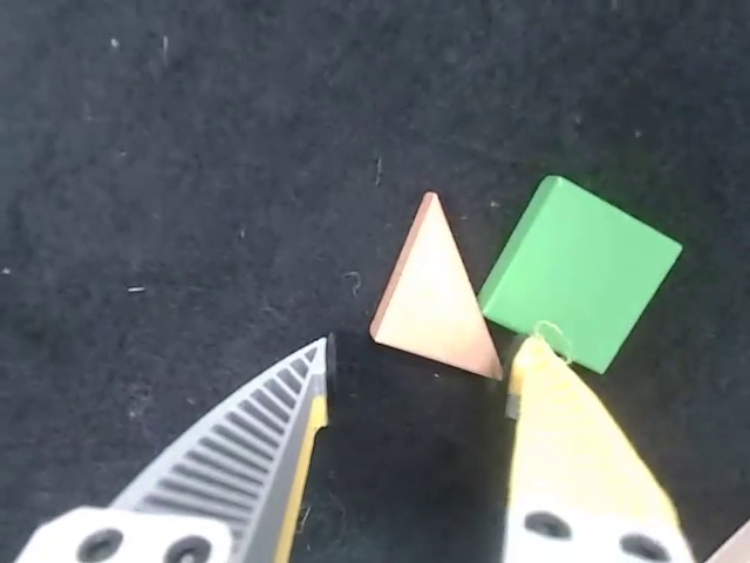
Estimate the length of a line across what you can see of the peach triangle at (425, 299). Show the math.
Actual size: about 2.5 cm
Edge pixels: (372, 319), (470, 283)
Apparent size = sqrt((470 - 372)^2 + (319 - 283)^2) = 104 px
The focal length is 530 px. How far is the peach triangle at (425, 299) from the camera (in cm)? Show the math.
Depth = focal length * actual size / apparent size = 530 * 2.5 / 104 = 12.7 cm
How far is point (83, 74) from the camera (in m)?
0.116
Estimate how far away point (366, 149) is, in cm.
12.2
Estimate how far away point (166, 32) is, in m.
0.115
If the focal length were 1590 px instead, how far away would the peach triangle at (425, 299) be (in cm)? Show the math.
Depth = focal length * actual size / apparent size = 1590 * 2.5 / 104 = 38.2 cm
